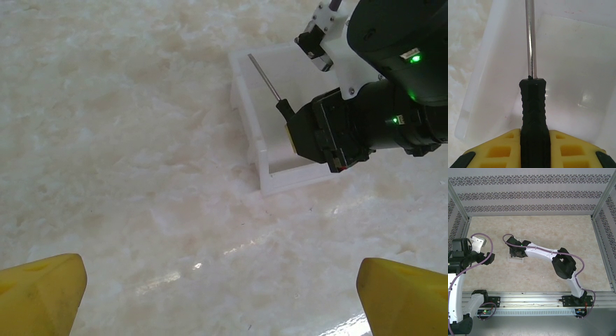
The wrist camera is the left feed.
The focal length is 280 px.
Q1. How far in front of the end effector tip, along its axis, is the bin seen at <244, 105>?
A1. Roughly 26.1 cm.

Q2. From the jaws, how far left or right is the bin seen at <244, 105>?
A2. 2.7 cm to the right or so.

